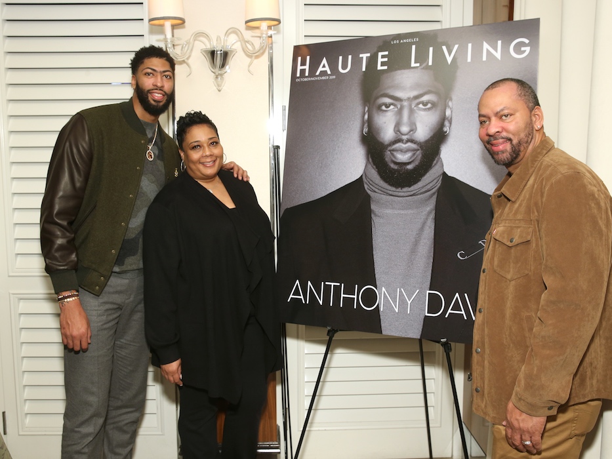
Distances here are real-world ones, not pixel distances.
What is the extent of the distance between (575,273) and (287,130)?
3.97 ft

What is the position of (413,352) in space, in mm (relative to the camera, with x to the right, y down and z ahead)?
(549, 627, 2667)

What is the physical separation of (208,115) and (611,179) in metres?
1.72

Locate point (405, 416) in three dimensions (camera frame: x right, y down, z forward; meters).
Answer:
(0.52, 0.97, 2.72)

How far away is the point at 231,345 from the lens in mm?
2066

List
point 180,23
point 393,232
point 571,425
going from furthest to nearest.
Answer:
point 180,23
point 393,232
point 571,425

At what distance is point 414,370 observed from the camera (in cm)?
268

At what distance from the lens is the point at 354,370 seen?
2686mm

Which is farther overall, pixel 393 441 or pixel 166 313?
pixel 393 441

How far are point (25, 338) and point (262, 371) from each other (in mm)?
1309

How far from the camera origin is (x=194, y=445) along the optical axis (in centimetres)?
219

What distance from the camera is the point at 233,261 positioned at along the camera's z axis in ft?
6.74

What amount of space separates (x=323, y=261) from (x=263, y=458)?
1.22m

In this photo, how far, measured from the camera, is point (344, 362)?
268 cm

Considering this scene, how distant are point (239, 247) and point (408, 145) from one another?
753 mm

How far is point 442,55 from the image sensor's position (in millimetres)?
1848

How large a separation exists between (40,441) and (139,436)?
1.68ft

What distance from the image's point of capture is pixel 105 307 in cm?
202

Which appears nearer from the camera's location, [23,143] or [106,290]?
[106,290]

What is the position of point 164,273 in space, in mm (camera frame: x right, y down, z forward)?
(-535, 167, 1994)

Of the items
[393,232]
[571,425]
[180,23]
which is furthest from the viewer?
[180,23]

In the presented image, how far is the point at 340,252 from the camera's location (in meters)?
2.01

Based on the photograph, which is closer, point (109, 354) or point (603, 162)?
point (603, 162)
